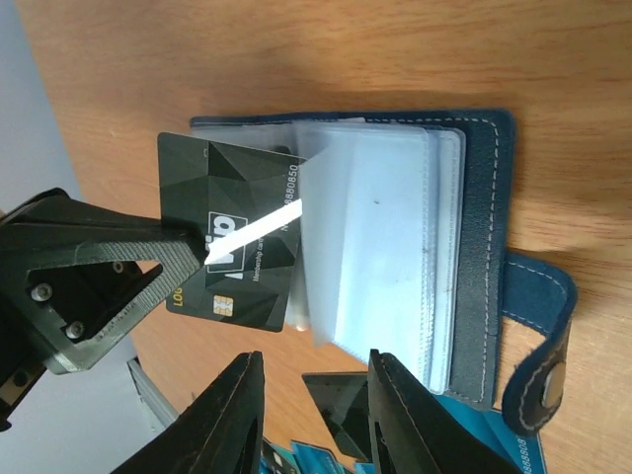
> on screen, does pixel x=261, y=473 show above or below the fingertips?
Below.
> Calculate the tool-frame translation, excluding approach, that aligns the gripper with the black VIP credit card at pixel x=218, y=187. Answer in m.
0.036 metres left, 0.026 metres up.
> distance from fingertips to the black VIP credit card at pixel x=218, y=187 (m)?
0.077 metres.
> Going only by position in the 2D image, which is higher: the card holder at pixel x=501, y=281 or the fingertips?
The card holder at pixel x=501, y=281.
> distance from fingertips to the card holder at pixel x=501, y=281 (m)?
0.061 metres.
